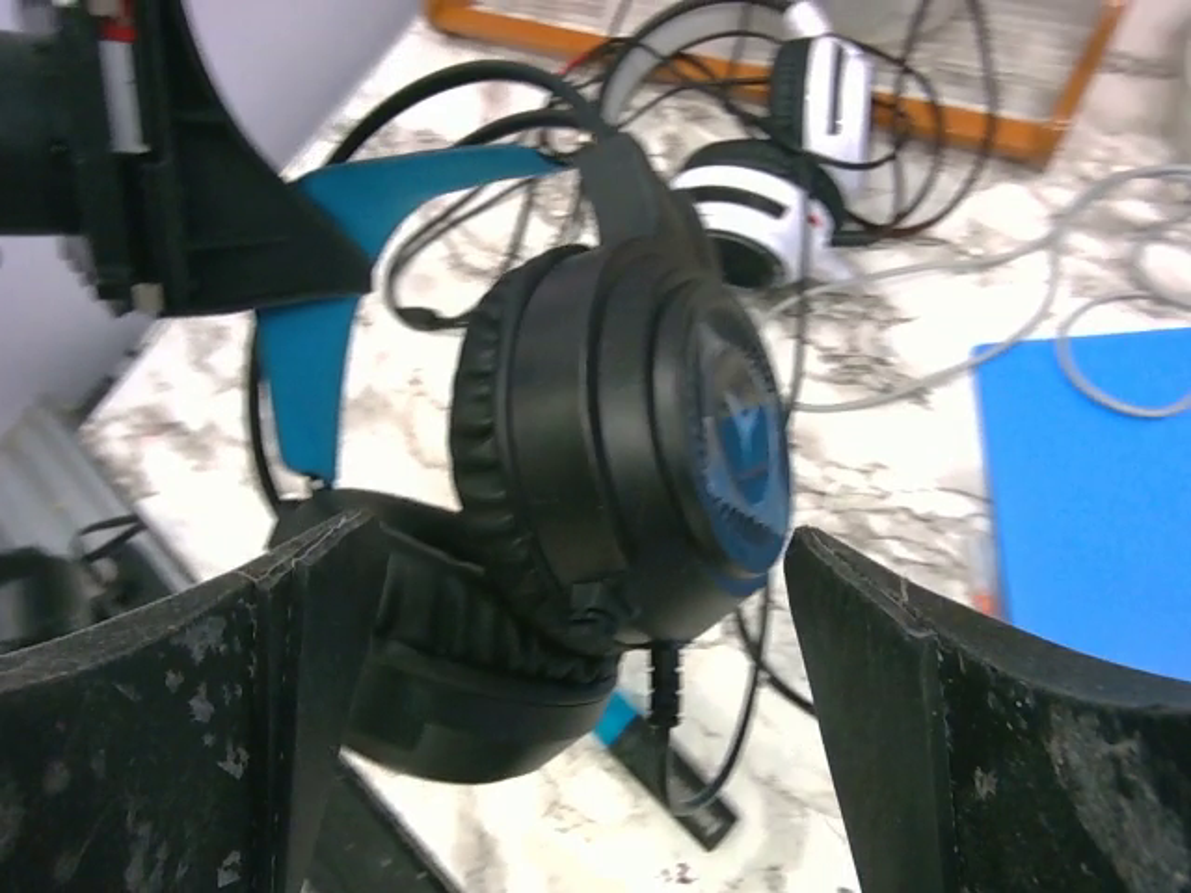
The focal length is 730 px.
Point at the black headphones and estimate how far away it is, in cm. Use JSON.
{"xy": [622, 451], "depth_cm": 14.4}
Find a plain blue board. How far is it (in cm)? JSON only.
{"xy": [1089, 482], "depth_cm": 36.6}
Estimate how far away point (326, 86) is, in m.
0.67
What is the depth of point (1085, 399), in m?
0.38
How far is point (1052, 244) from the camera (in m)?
0.42
